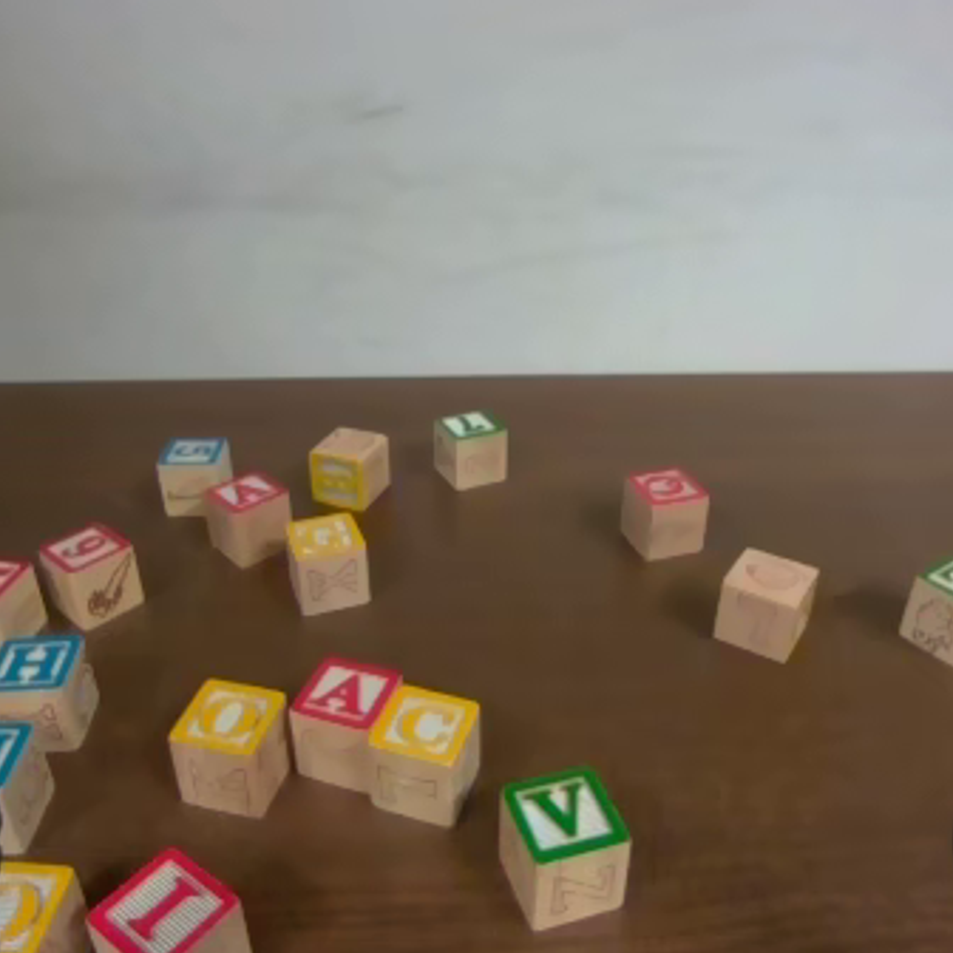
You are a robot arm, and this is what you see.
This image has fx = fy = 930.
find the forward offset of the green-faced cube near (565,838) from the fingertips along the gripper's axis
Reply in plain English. 0.123 metres or so.
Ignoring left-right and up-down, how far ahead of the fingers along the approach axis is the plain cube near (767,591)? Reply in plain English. That'd be 0.239 metres.
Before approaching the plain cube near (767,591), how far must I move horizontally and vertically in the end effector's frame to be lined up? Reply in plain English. The sideways and vertical offset from the gripper's axis to the plain cube near (767,591) is 0.125 metres to the right and 0.121 metres down.
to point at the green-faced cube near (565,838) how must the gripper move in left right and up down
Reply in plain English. Adjust 0.034 metres to the right and 0.132 metres down.
